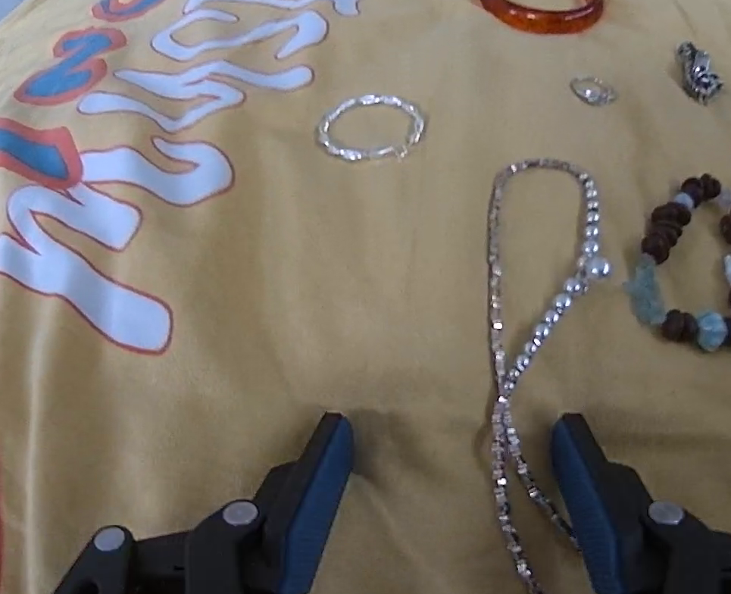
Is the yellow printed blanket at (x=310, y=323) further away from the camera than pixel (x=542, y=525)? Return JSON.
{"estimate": true}
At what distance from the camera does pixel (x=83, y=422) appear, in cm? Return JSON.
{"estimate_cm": 11.3}
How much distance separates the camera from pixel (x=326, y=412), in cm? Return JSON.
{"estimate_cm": 11.1}
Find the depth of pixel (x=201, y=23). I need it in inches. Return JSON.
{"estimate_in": 8.6}
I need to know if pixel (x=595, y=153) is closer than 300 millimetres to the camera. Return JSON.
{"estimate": true}
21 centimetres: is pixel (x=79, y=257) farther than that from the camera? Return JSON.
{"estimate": false}
